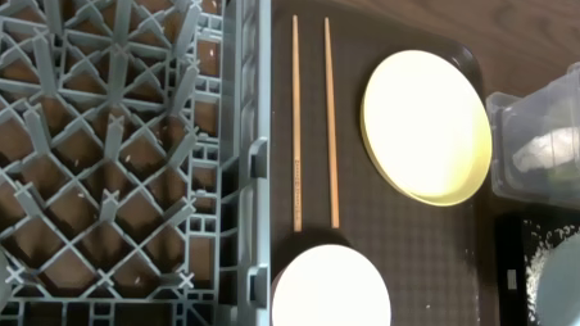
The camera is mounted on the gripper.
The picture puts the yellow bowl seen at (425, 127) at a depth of 49 cm.
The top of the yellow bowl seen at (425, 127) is 2 cm above the table.
